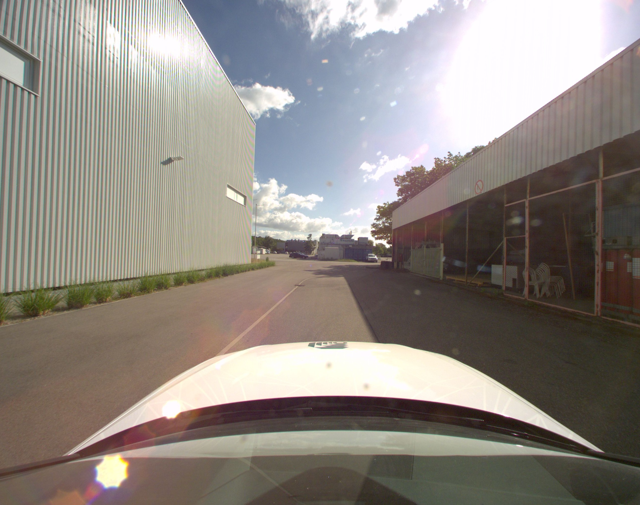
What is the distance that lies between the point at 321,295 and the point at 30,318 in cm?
713

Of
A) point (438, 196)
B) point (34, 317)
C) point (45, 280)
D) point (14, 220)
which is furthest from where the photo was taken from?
point (438, 196)

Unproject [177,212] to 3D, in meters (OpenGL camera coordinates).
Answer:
(-7.97, 2.07, -12.97)

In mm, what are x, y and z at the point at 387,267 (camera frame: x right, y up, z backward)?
(6093, -1626, -23272)

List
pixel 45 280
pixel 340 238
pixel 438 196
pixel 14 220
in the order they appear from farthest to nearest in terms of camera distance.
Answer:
1. pixel 340 238
2. pixel 438 196
3. pixel 45 280
4. pixel 14 220

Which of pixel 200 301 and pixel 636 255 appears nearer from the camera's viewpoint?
pixel 636 255

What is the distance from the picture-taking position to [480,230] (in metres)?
23.5

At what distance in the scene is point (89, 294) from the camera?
583cm

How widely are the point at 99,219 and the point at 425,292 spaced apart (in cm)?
1238

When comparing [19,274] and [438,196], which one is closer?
[19,274]

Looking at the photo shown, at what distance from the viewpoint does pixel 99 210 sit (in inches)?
340

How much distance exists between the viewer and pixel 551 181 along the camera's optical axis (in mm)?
12018

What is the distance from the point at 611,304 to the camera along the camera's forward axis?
5388 mm

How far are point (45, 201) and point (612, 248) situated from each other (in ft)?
48.8

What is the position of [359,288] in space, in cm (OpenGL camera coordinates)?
(149, -160, -1026)

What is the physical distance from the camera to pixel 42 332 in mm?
4253

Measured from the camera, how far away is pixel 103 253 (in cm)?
882

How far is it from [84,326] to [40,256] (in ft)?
14.3

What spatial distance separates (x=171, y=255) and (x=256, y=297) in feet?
23.6

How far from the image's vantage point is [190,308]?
6396 millimetres

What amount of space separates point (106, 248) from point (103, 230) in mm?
676

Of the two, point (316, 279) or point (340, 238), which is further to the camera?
point (340, 238)

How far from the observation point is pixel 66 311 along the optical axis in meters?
5.65
